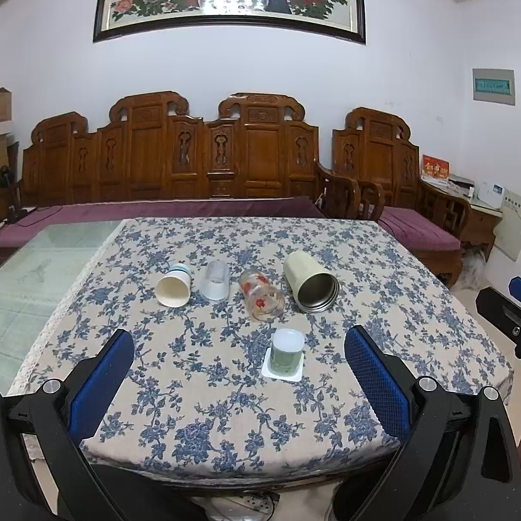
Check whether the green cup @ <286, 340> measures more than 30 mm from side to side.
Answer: yes
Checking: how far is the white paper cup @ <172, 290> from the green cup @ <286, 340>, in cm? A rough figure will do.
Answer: 25
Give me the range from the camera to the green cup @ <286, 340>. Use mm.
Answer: 363
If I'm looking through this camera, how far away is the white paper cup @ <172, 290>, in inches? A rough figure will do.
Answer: 20
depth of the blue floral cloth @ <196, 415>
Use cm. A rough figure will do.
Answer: 31
